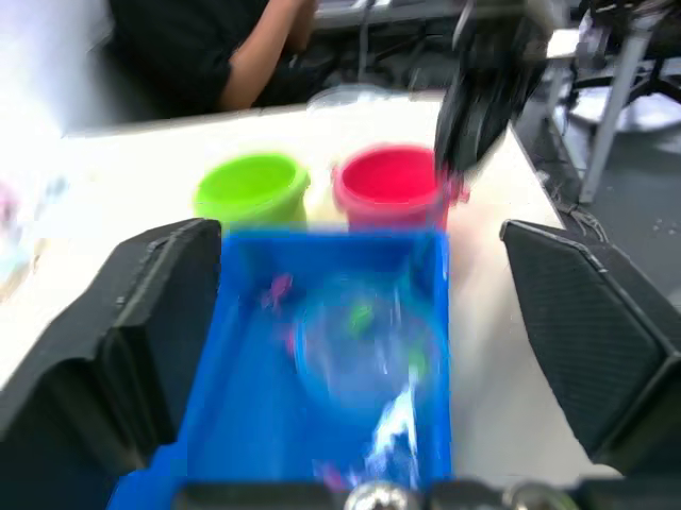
Query: distance from camera to the surface at (562, 283)? No need to be exact. Tell me briefly.
Result: 0.07 m from the camera.
Query: So is the surface at (109, 33) further from the camera than 1.5 m, would you say?
Result: no
Query: How far is the surface at (242, 112) from me, looking through this camera? No need to be exact. Tell me briefly.
Result: 0.90 m from the camera.
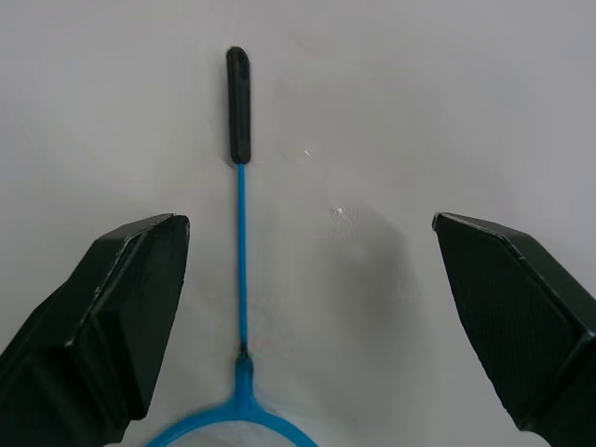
Query: distance from camera to the surface at (213, 273)? No need to be exact. Tell me briefly.
Result: 0.11 m from the camera.
Query: So is the surface at (244, 301) further from the camera than 0.08 m, would you say?
Result: yes
Query: How far is the surface at (355, 264) from me, looking through this camera? No need to be exact. Tell me briefly.
Result: 0.11 m from the camera.
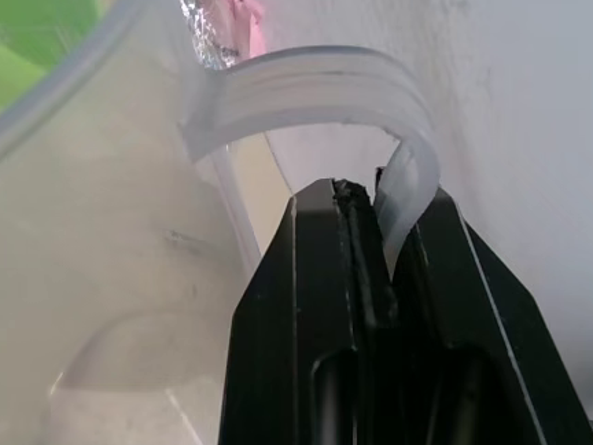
Query: distance from camera to the surface at (313, 294)? No need to be exact. Tell me briefly.
Result: 0.06 m from the camera.
Query: So is the surface at (330, 216) further from the camera than 0.1 m, would you say?
Result: no
Query: How far is the surface at (424, 243) from me, looking through this camera? No need to be exact. Tell me briefly.
Result: 0.07 m from the camera.
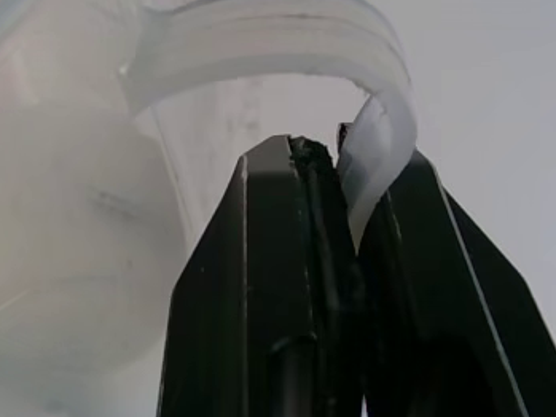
Query: distance from camera to the surface at (395, 136)? No need to be exact. Tell me briefly.
Result: 0.07 m from the camera.
Query: So is the surface at (313, 239) further from the camera than 0.1 m, would you say?
Result: no
Query: How far is the surface at (497, 252) from me, looking through this camera? No need to be exact. Tell me briefly.
Result: 0.07 m from the camera.
